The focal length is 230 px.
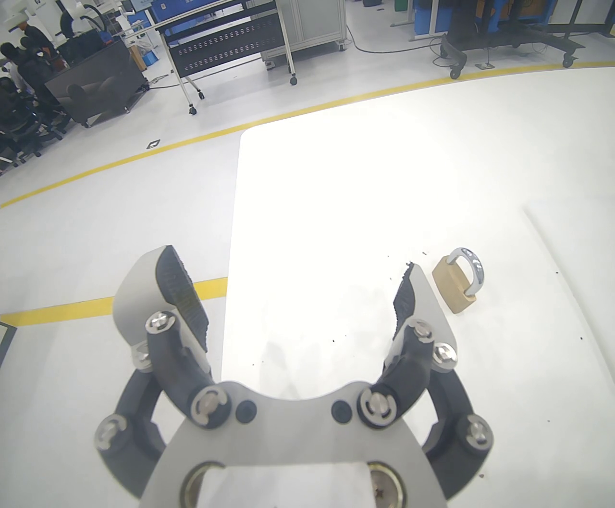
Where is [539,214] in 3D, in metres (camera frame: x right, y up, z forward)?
(0.272, 0.044, 0.241)

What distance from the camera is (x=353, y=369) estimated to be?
0.200 metres

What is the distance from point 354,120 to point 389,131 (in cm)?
7.2

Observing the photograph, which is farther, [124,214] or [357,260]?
[124,214]

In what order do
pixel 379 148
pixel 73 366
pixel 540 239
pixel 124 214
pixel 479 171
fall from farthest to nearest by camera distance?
pixel 124 214 > pixel 73 366 > pixel 379 148 > pixel 479 171 > pixel 540 239

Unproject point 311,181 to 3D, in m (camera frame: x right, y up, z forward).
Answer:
(0.019, 0.110, 0.349)

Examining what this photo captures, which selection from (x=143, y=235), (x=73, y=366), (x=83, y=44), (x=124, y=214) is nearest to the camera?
(x=73, y=366)

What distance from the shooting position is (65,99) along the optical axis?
7.627ft

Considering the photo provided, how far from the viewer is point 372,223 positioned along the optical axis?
11.11 inches

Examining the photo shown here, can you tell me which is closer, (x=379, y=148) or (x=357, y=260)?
(x=357, y=260)

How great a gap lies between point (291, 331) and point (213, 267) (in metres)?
0.979

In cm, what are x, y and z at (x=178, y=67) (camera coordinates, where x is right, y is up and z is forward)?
(-106.0, 164.2, 192.1)

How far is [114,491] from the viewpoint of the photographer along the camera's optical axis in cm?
70.0

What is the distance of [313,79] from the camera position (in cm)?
218.0

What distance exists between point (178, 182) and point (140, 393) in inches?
72.37

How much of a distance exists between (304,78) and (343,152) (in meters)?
2.446

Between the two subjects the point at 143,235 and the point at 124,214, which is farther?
the point at 124,214

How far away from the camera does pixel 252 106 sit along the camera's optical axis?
210.0 centimetres

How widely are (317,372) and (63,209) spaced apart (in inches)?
101.51

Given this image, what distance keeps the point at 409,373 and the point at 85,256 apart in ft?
6.302

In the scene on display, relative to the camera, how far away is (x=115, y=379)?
36.45 inches

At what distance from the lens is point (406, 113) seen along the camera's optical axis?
39.5cm

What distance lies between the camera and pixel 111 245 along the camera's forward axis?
4.581 ft
